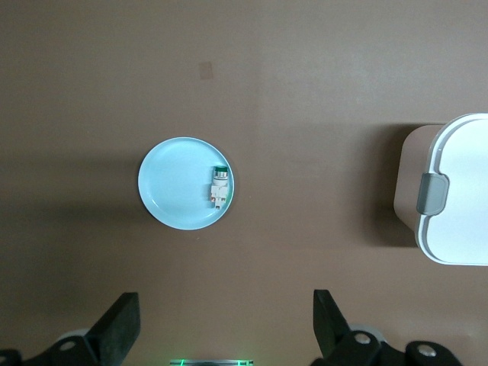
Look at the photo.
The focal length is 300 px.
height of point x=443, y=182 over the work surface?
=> 15.1 cm
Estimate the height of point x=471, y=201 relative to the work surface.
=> 15.3 cm
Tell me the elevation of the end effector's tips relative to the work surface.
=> 42.7 cm
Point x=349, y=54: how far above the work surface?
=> 0.0 cm
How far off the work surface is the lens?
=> 57.2 cm
